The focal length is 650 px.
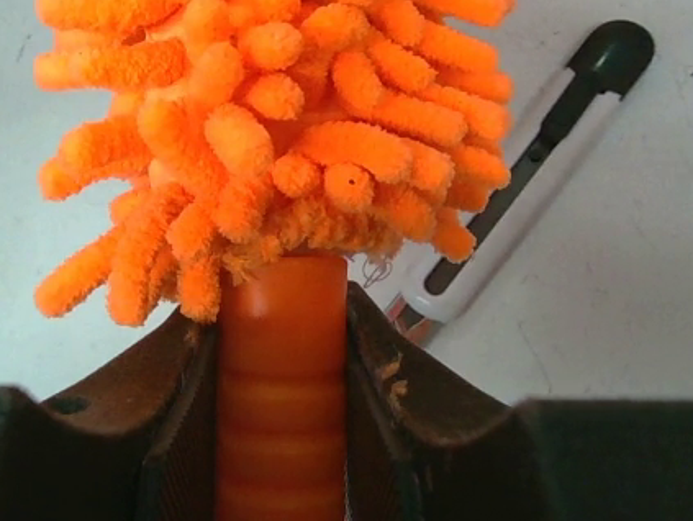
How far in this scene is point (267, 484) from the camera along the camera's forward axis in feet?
0.374

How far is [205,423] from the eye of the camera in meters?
0.095

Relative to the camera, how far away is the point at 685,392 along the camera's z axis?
25.4 centimetres

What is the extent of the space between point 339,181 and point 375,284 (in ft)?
0.581

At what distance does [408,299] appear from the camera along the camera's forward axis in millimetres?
270

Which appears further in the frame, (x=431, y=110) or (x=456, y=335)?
(x=456, y=335)

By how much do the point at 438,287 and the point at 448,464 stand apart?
0.729 feet

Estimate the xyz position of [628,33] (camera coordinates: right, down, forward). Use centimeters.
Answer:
(11.7, -9.4, 27.2)

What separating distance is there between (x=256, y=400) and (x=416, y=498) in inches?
2.40

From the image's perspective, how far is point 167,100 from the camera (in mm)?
104

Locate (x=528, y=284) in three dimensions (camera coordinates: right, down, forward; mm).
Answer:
(74, 9, 273)

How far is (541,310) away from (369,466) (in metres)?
0.201

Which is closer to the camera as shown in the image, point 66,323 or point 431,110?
point 431,110

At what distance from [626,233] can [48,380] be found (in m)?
0.269

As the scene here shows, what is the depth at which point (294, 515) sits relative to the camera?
0.114 metres

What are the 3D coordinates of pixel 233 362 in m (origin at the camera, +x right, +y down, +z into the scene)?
(-0.020, 0.018, 0.117)

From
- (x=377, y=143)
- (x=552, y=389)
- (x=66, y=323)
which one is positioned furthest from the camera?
(x=66, y=323)

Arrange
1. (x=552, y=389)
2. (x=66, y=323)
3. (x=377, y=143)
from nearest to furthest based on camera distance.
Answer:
(x=377, y=143) < (x=552, y=389) < (x=66, y=323)

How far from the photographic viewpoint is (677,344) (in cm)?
25.8

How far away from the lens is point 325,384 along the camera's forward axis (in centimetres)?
11.8

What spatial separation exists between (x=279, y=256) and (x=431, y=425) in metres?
0.053

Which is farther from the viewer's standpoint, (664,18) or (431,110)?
(664,18)

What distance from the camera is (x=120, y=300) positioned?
0.357 ft
